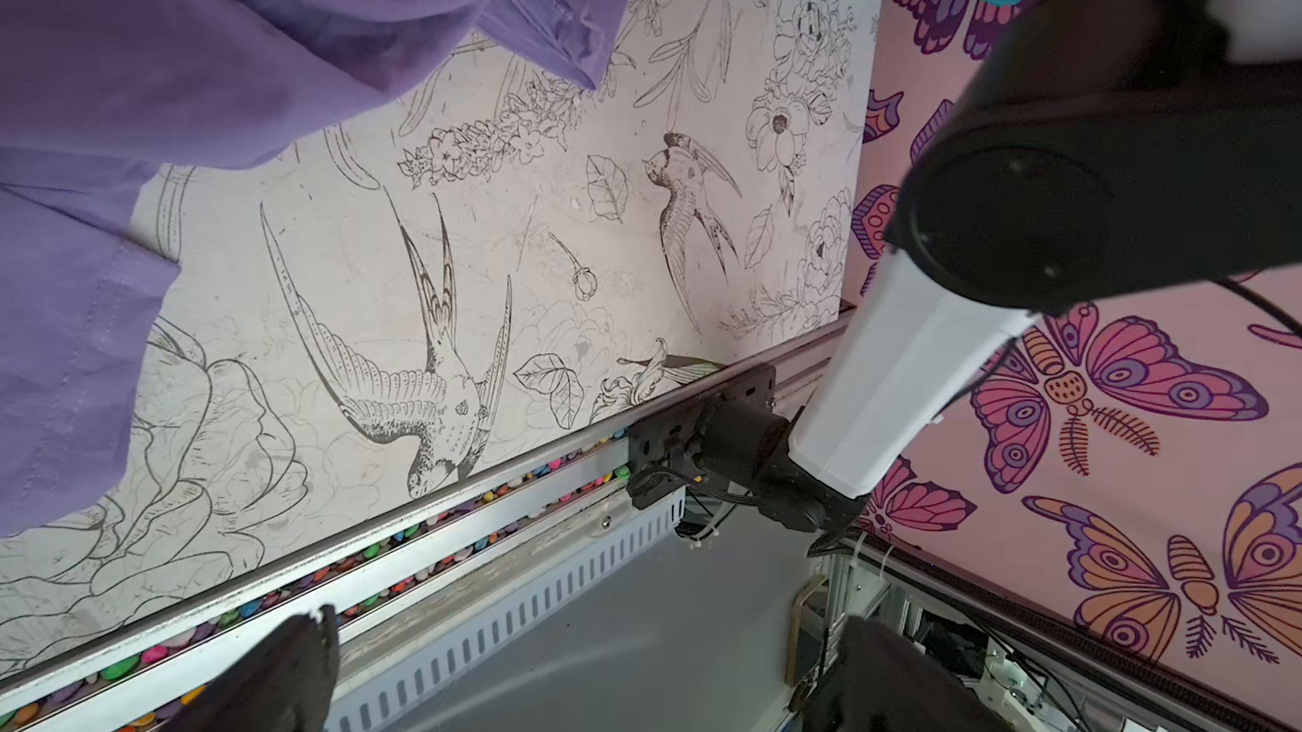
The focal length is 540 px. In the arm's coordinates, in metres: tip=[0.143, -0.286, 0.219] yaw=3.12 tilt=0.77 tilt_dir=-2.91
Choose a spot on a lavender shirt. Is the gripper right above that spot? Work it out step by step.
Lavender shirt: at (91, 26)
Going straight down, the gripper lands at: (271, 361)
Error right in the image ≈ -0.038 m
Error up in the image ≈ 0.116 m
Image right, in the arm's axes = (cos(yaw), sin(yaw)) = (cos(3.12), sin(3.12)) = (-1.000, 0.022)
Image up, in the arm's axes = (-sin(yaw), cos(yaw)) = (-0.022, -1.000)
Move = error right × image right + error up × image up = -0.038 × (-1.000, 0.022) + 0.116 × (-0.022, -1.000) = (0.035, -0.117) m
New position = tip + move = (0.143, -0.286) + (0.035, -0.117) = (0.178, -0.403) m
Length of the move = √(0.035² + (-0.117)²) = 0.122 m
Lined up (within 0.02 m)? 0.122 ≥ 0.02, so no
